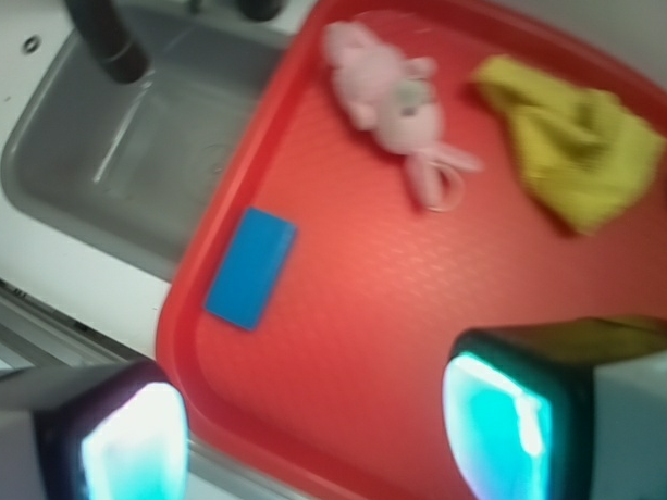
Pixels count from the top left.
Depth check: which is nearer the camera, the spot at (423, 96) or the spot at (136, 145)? the spot at (423, 96)
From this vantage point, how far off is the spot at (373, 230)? 21.9cm
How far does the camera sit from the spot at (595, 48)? 22.6cm
